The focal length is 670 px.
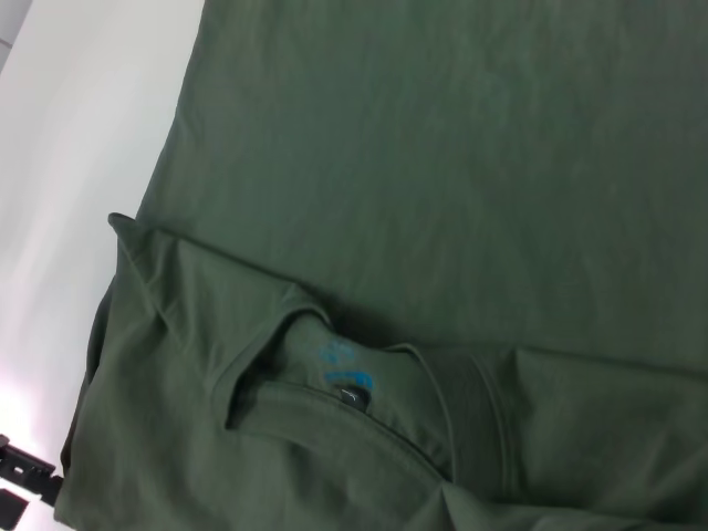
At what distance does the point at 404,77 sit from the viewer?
398 mm

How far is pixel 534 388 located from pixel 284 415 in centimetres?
14.7

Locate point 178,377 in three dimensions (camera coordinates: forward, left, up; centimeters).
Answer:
(44.2, 12.0, -7.2)

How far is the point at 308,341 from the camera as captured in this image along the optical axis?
37.9cm

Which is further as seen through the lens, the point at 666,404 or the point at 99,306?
the point at 99,306

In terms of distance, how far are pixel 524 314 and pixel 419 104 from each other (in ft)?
0.47

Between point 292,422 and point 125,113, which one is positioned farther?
point 125,113

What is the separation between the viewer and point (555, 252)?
0.31m

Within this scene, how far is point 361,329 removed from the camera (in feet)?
1.19

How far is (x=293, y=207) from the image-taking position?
0.42 metres

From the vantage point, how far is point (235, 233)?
447 millimetres

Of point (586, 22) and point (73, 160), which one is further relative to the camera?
point (73, 160)

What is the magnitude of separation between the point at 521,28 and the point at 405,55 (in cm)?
7.3

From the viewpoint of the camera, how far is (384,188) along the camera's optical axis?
15.13 inches

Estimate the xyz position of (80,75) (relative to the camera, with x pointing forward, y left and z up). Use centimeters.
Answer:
(67.4, 27.9, 19.2)

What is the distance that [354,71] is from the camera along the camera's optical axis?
424 millimetres

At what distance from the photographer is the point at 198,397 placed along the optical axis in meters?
0.43

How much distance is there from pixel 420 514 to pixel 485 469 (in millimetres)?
40

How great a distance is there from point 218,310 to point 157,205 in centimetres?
11.9

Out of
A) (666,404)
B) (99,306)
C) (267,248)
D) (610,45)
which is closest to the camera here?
(666,404)

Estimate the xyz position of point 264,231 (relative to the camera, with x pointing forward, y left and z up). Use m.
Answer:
(0.433, 0.062, 0.023)

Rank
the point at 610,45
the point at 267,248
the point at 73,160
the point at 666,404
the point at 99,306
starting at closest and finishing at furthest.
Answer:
1. the point at 666,404
2. the point at 610,45
3. the point at 267,248
4. the point at 99,306
5. the point at 73,160

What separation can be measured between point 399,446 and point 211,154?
0.26 meters
